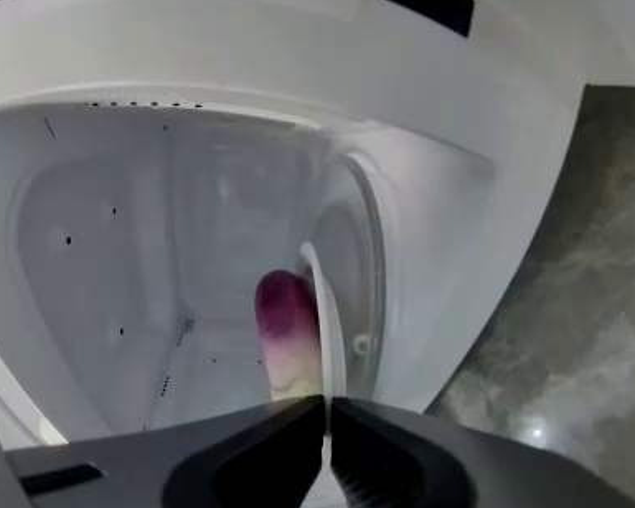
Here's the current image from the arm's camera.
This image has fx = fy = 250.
please estimate depth for the point at [230, 390]
A. 53.3 centimeters
B. 75.4 centimeters
C. 26.7 centimeters
D. 37.7 centimeters
Answer: C
What's the camera depth reading for the point at [535, 343]?
A. 31.1 centimeters
B. 8.0 centimeters
C. 15.8 centimeters
Answer: B
please estimate depth for the point at [548, 305]
A. 13.5 centimeters
B. 7.7 centimeters
C. 4.4 centimeters
D. 2.5 centimeters
Answer: B
